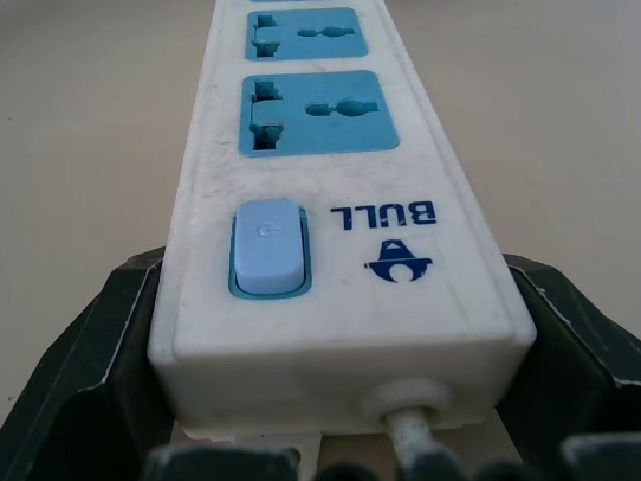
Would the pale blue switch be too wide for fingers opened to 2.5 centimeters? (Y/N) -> N.
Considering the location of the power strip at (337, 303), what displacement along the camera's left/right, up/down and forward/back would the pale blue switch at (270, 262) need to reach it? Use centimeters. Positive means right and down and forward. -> [+1.0, +0.6, -0.1]
